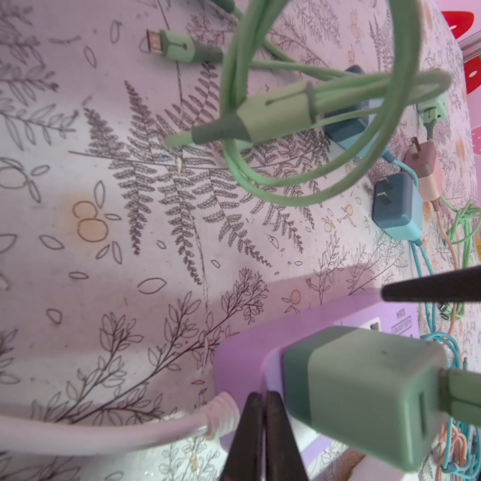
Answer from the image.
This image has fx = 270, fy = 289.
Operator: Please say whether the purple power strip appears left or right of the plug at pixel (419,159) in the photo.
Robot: left
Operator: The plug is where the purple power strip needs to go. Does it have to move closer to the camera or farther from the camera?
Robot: farther
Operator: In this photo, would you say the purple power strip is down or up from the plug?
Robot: down
